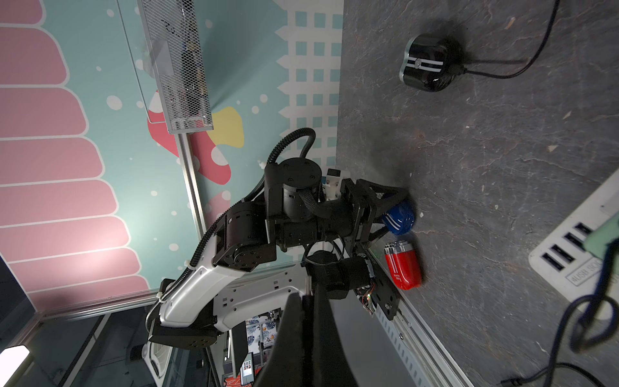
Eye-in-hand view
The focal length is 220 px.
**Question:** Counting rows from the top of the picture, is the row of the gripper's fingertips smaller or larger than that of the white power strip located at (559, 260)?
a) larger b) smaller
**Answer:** a

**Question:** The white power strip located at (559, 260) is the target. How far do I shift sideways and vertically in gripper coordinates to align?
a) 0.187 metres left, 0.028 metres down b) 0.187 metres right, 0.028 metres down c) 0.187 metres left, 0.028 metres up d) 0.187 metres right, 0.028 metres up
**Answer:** b

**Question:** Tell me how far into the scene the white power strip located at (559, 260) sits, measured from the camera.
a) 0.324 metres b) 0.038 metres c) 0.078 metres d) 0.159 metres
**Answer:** d

